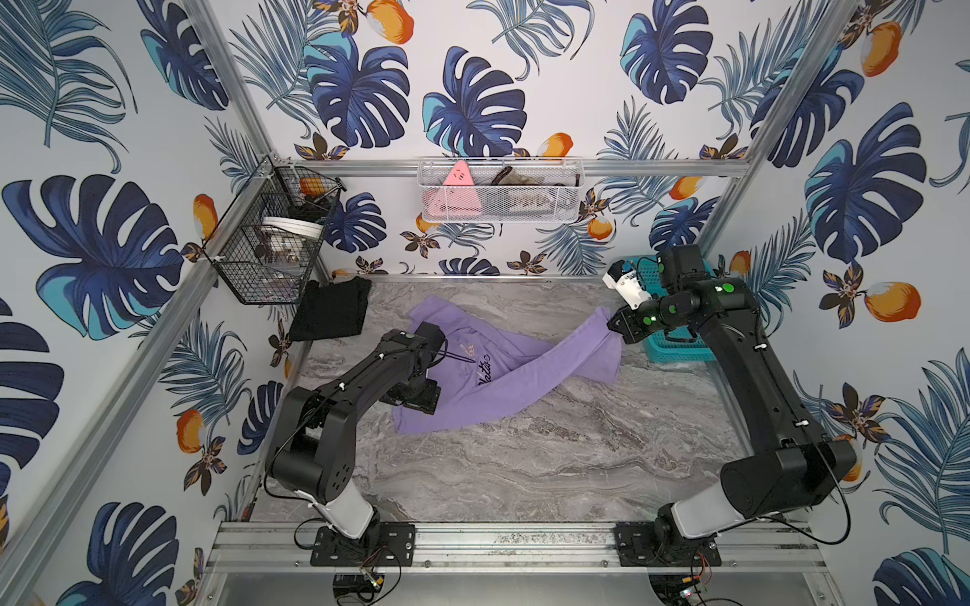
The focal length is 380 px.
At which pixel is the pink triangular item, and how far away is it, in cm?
(458, 197), 88.3 cm
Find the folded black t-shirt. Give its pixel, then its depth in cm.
(332, 309), 109.6 cm
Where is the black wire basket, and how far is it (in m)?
(264, 250), 0.945 m
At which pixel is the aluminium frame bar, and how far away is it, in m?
(509, 167), 0.916 m
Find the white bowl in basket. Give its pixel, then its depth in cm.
(300, 229), 81.3 cm
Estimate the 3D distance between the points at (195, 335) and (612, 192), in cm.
102.1
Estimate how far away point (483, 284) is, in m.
1.23
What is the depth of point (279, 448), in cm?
47.5
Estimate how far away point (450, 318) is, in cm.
111.8
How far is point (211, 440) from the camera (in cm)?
76.2
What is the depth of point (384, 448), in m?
0.89
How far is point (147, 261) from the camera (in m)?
0.61
